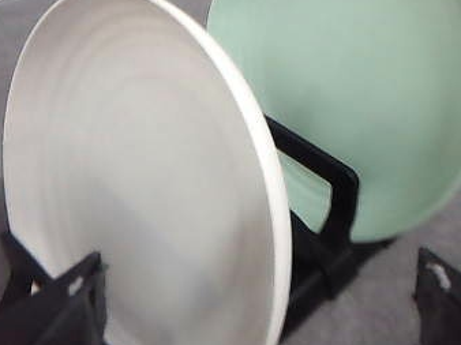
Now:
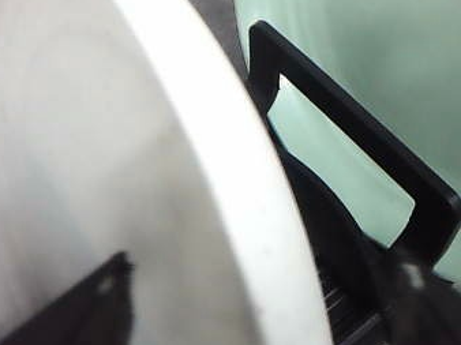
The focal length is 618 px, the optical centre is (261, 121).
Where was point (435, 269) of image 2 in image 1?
[354, 238]
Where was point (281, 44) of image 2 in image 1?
hidden
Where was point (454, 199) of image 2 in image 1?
[353, 173]
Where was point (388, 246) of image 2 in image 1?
[323, 230]
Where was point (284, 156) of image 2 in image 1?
hidden
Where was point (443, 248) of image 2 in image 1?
[354, 214]
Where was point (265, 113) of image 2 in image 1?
hidden
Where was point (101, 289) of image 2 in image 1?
on the gripper
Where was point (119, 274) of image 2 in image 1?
on the gripper
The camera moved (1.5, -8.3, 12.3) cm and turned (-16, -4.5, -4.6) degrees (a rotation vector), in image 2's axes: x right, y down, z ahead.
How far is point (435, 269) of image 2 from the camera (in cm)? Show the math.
Same point in image 1: (354, 238)
Lens distortion: small
Without the rotation = (354, 238) rotated by (16, 4.5, 4.6) degrees = (400, 73)
Shift in y = 73 - 269 = -196 px
Pixels from centre = 73 - 121 = -48 px
Depth = (focal length × move down - pixels from centre × move ahead) / shift = (618 × (-8.3) - (-48) × 12.3) / (-196) = (-5129.4 - (-590.4)) / (-196) = -4539 / (-196) = 23.2 cm
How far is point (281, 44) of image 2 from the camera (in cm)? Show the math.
Same point in image 1: hidden, so can't triangulate
Depth ≈ 23.3 cm
